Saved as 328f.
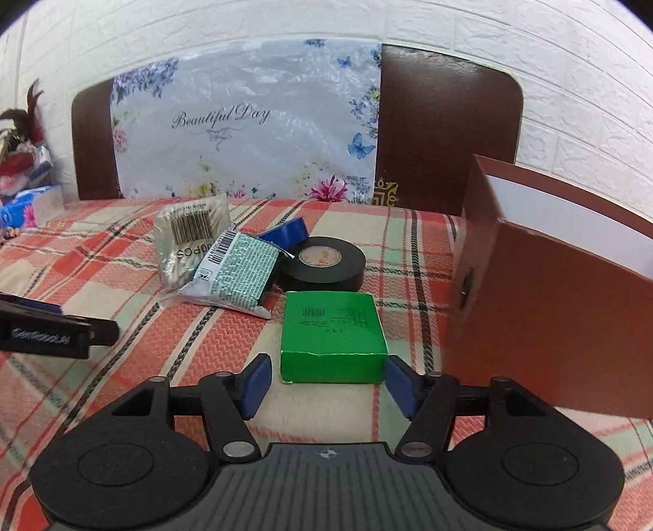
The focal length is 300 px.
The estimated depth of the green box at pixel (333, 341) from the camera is 167 mm.
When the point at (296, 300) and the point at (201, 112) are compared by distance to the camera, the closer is the point at (296, 300).
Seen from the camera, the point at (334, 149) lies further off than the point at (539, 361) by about 262 mm.
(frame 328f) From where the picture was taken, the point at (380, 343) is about 166 mm away.
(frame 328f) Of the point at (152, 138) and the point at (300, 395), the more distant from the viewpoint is the point at (152, 138).
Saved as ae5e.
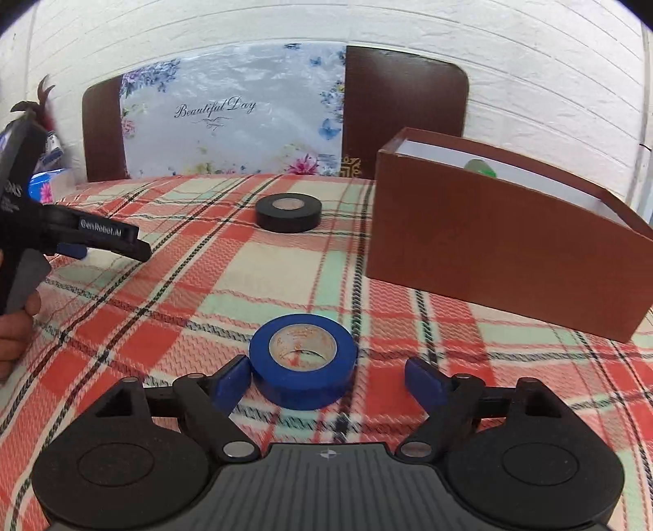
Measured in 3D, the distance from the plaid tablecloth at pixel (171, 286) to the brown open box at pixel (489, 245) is 246 mm.
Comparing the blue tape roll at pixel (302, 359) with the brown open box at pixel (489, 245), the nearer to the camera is the blue tape roll.
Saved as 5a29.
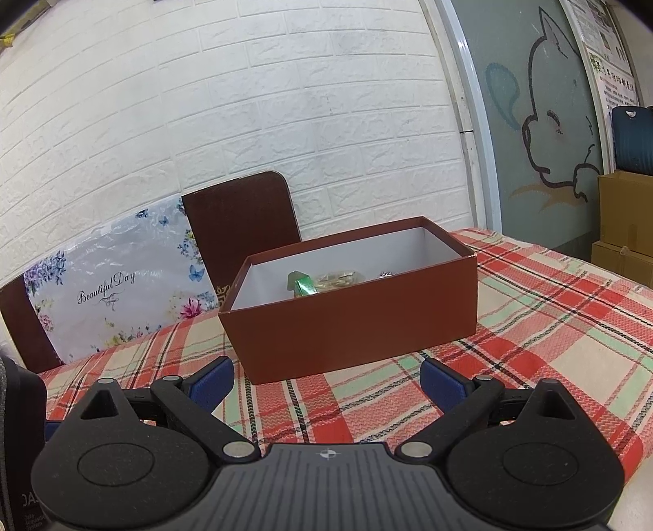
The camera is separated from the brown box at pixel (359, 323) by 312 mm.
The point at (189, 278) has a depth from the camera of 577 mm.
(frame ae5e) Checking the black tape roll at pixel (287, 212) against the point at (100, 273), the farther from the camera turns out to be the black tape roll at pixel (287, 212).
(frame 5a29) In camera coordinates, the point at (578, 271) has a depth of 365 mm.
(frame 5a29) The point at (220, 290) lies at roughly 604 mm from the camera.
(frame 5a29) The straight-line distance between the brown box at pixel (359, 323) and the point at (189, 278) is 421 mm.
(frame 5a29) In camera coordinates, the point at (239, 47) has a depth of 474 mm.
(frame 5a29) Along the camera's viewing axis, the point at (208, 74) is 477 mm out.
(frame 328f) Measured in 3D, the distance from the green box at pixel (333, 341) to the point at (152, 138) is 482 mm.
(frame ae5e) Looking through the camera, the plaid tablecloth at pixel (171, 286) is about 219 mm away.
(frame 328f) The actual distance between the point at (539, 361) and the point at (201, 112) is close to 506 mm.
